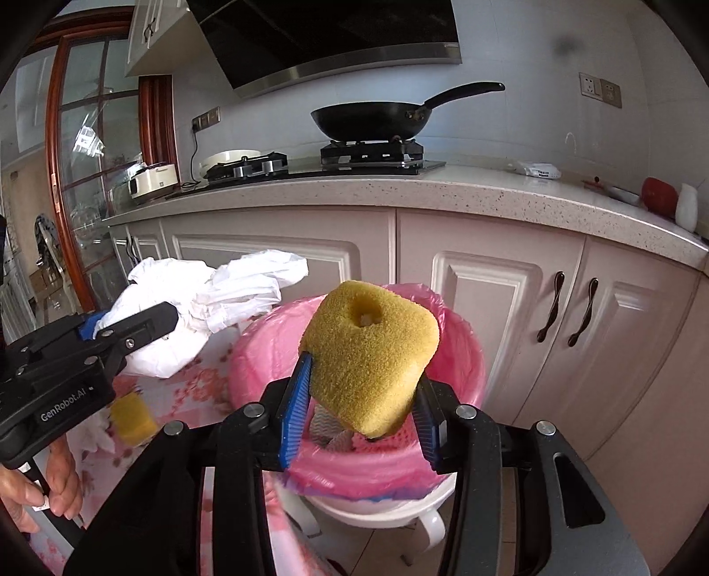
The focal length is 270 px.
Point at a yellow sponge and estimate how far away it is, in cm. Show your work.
Position in the image: (370, 340)
Edges: (336, 416), (393, 293)
Size in pixels = sqrt((393 - 336)**2 + (416 - 293)**2) = 136 px
True size ~ 5.3 cm
Distance from the camera = focal length * true size / size in pixels = 270 * 5.3 / 136 = 10.5 cm
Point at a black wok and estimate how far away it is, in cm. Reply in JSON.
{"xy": [358, 121], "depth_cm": 51.3}
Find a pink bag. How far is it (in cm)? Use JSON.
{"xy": [264, 356], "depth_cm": 27.6}
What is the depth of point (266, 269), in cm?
15.7
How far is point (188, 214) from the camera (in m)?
0.58
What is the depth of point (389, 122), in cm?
50.5
